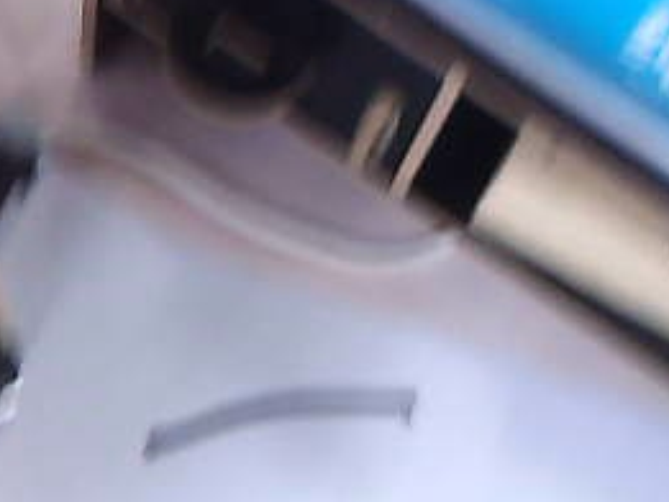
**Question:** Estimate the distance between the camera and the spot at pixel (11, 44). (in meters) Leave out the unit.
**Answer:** 0.382

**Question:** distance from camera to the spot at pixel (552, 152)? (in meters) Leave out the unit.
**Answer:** 0.313

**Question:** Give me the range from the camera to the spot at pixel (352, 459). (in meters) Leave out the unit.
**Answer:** 0.343

